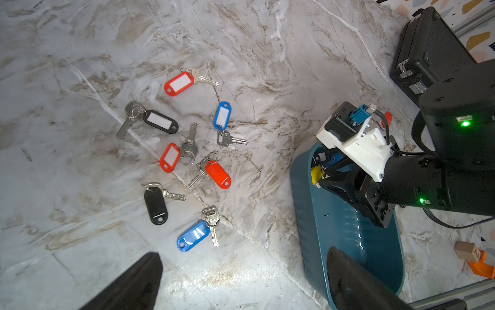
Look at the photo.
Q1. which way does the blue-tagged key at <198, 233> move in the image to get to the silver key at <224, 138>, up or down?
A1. Up

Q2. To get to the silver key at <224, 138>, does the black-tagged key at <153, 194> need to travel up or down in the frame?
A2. Up

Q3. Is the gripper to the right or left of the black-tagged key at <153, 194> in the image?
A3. Right

